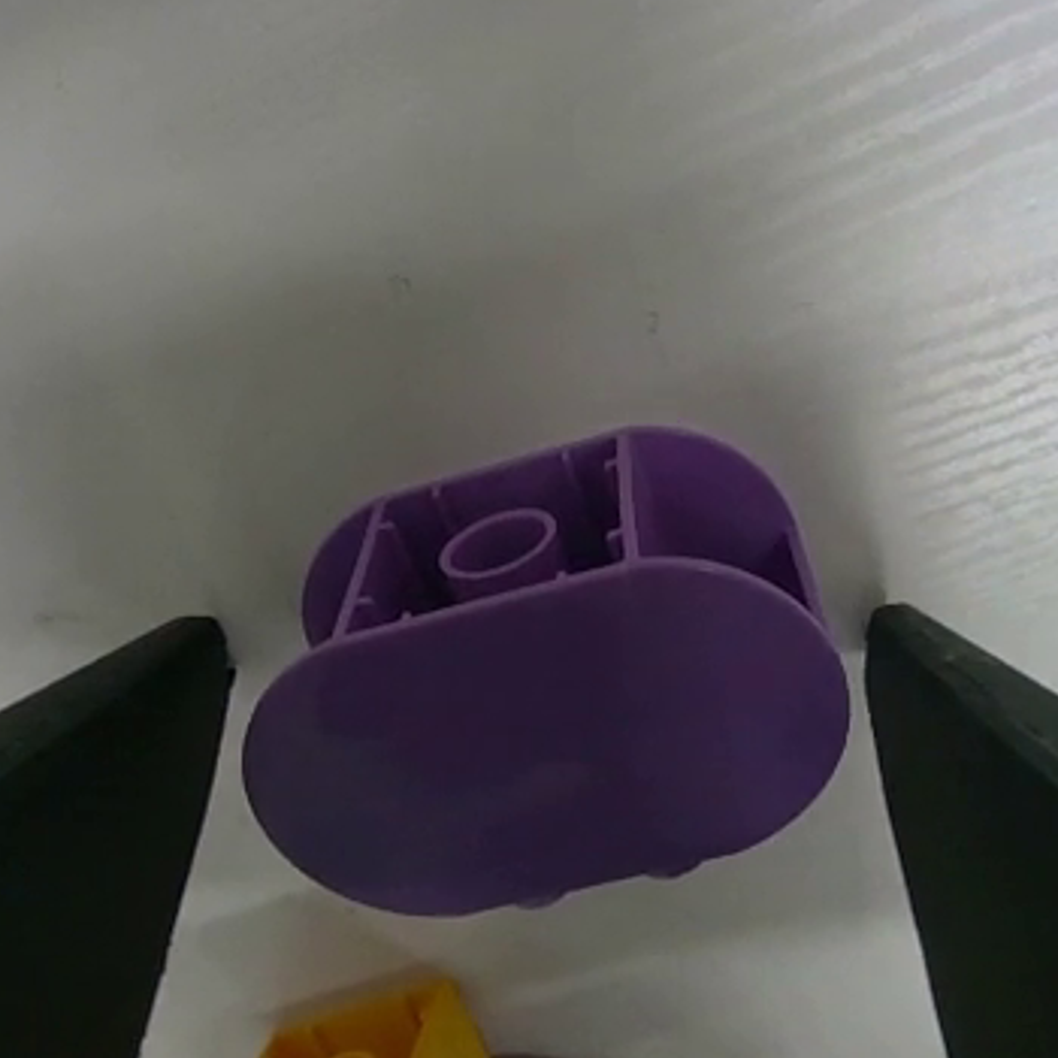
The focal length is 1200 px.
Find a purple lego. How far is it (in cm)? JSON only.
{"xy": [569, 681], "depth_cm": 11.4}
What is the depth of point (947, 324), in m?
0.138
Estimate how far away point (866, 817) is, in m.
0.172
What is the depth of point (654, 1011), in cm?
18.9
